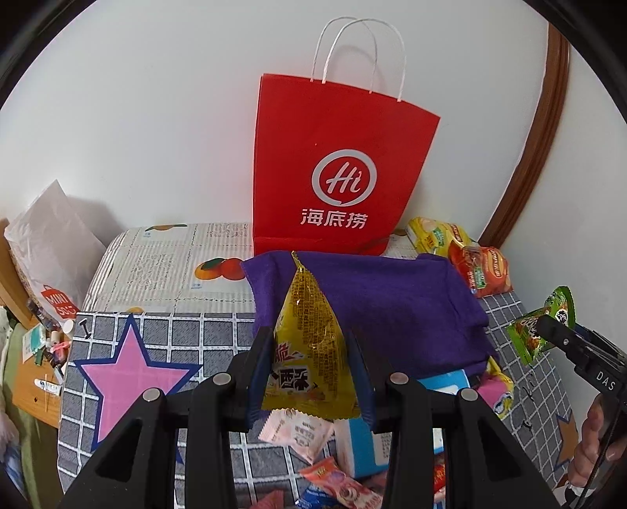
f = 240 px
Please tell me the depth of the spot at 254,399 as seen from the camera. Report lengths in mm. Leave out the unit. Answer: 71
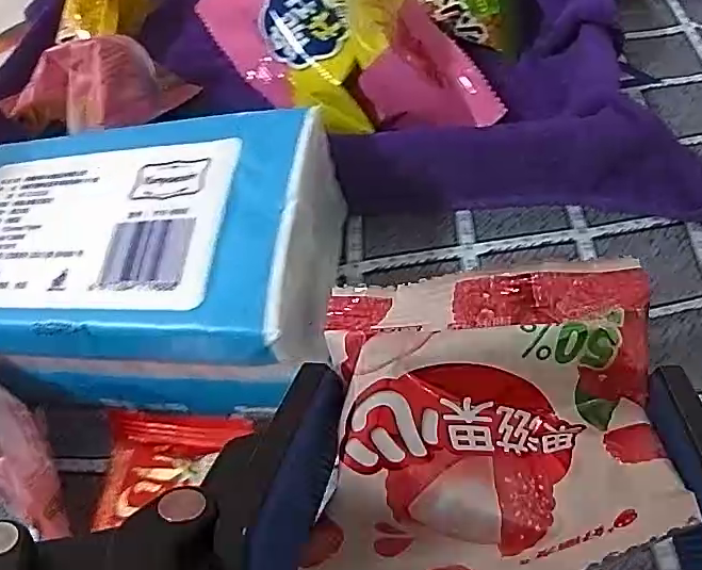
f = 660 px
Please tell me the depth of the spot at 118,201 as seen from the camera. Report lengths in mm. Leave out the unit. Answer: 206
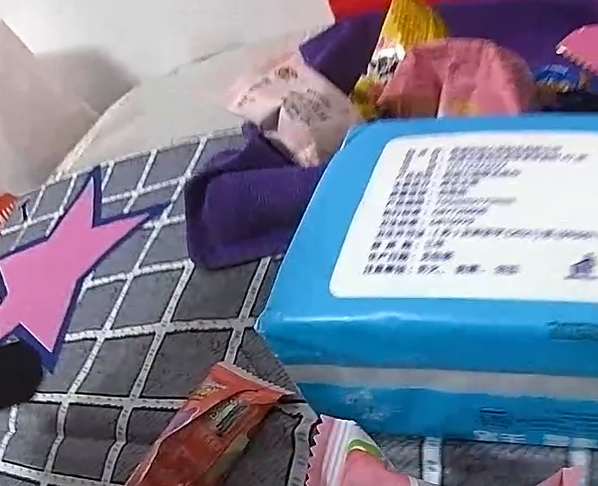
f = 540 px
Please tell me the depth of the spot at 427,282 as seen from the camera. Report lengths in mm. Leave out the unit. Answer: 118
